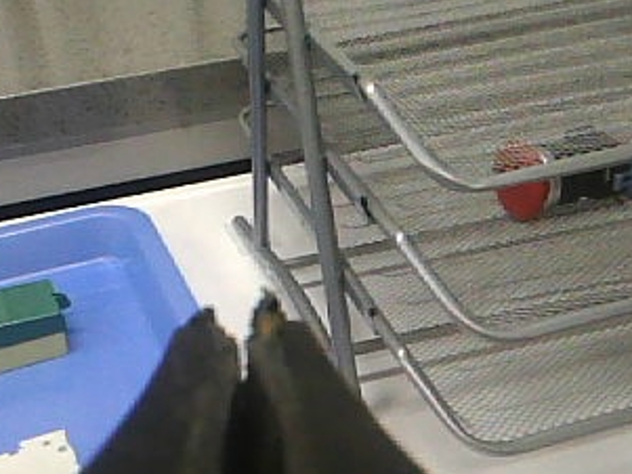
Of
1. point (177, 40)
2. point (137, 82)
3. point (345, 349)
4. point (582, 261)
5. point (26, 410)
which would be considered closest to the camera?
point (345, 349)

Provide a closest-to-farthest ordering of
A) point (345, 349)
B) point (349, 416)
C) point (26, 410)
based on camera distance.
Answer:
point (349, 416)
point (345, 349)
point (26, 410)

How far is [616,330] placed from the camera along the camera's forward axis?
1.851ft

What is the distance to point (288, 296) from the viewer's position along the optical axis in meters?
0.63

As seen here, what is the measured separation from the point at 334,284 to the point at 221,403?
15.82 inches

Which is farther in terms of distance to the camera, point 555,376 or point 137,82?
point 137,82

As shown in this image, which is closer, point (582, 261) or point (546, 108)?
point (546, 108)

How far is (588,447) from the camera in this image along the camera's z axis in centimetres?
50.3

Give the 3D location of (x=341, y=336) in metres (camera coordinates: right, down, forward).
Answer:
(0.012, 0.048, 0.509)

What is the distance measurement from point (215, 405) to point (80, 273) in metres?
0.58

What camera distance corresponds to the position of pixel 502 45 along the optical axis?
540 mm

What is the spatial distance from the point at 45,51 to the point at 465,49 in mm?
387

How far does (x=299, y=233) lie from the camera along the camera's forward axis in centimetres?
68.0

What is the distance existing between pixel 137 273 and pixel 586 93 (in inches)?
11.71

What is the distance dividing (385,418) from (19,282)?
269mm

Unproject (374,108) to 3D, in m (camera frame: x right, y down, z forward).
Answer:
(0.024, -0.052, 0.412)

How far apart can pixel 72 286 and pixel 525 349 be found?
11.08 inches

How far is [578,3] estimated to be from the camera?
59.2cm

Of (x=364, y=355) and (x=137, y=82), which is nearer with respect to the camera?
(x=364, y=355)

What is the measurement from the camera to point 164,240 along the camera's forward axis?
705 millimetres

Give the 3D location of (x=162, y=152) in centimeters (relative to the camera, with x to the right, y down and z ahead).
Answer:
(-11.5, -6.4, 76.7)

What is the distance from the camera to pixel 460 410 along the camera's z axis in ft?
1.71

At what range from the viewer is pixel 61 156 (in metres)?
0.74
